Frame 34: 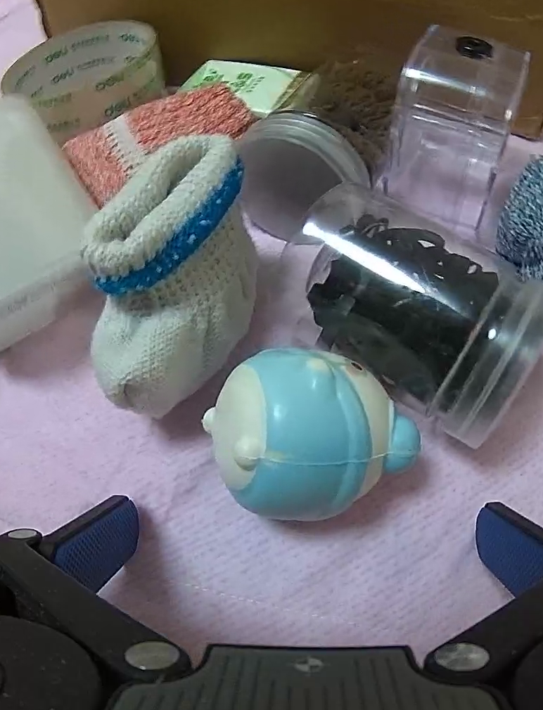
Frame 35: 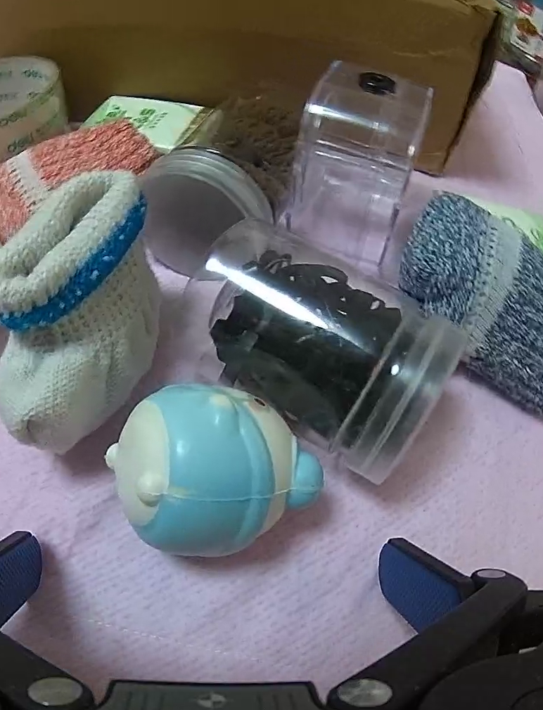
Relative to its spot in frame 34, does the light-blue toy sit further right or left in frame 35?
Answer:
Left.
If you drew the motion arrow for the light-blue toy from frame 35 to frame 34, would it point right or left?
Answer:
Right.
